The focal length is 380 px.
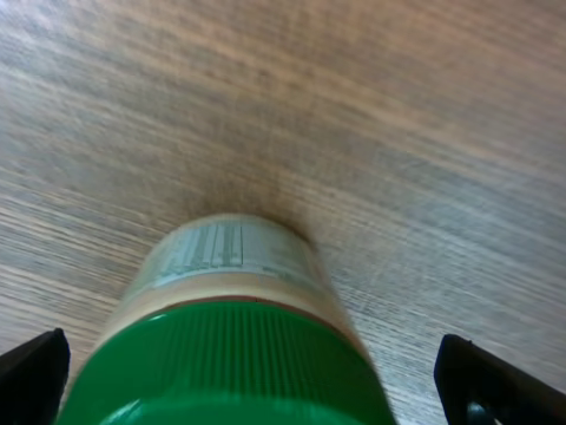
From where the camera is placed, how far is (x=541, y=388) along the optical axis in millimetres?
70

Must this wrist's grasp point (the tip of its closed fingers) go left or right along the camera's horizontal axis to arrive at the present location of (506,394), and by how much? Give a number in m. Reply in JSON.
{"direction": "right", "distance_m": 0.049}

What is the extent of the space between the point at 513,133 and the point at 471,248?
41 millimetres

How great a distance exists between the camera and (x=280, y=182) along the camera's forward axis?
0.417ft

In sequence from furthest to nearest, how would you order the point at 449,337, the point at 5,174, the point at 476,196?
the point at 476,196, the point at 5,174, the point at 449,337

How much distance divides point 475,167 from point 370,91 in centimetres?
4.5

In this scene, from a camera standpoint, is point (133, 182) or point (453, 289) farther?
point (453, 289)

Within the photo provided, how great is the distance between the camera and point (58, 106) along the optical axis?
0.113 meters

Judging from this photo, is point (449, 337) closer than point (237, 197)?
Yes

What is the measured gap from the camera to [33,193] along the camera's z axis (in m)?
0.119

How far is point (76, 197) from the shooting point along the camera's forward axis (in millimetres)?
121

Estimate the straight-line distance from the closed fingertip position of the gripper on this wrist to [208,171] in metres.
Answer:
0.058

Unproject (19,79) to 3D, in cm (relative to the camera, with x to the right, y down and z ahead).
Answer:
(-8.0, -4.1, 10.9)

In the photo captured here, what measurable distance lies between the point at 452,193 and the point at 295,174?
5.5 cm

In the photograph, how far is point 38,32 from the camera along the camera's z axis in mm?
107

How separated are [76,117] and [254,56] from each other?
0.059 metres

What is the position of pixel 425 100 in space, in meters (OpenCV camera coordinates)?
(0.045, -0.036, 0.126)

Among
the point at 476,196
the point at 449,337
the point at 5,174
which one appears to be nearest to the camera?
the point at 449,337

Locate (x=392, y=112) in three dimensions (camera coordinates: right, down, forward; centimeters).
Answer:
(3.5, -3.2, 12.5)

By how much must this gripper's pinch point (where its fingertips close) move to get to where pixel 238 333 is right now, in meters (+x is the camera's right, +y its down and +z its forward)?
(0.000, -0.014, -0.029)

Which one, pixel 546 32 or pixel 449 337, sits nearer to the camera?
pixel 449 337

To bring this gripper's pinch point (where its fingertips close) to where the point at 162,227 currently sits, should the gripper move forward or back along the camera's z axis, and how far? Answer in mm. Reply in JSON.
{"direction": "forward", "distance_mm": 32}

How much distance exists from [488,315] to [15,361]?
0.501 ft

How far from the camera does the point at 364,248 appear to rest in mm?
137

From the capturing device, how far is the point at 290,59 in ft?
0.385

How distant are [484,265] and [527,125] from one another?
50mm

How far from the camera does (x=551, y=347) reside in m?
0.158
